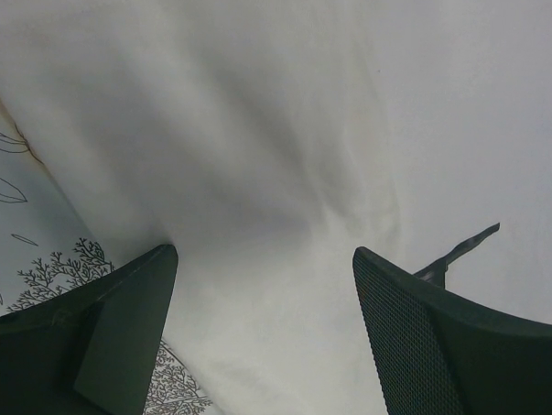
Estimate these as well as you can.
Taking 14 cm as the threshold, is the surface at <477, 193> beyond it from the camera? Yes
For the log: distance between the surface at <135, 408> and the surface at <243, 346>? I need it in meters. ~0.090 m
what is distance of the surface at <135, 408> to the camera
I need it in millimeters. ~105 mm
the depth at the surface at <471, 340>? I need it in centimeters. ~6.4 cm
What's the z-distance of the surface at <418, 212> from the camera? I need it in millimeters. ~192 mm
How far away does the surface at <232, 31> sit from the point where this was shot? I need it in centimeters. ~12.2 cm
